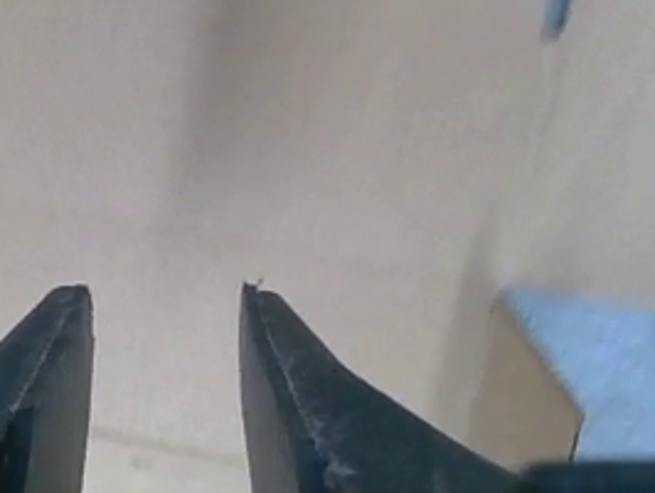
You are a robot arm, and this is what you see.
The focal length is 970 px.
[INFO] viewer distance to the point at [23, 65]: 22.9 centimetres.
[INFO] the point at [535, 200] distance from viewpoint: 23.3 centimetres.
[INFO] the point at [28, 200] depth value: 24.0 centimetres.
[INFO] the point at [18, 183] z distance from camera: 23.9 centimetres.
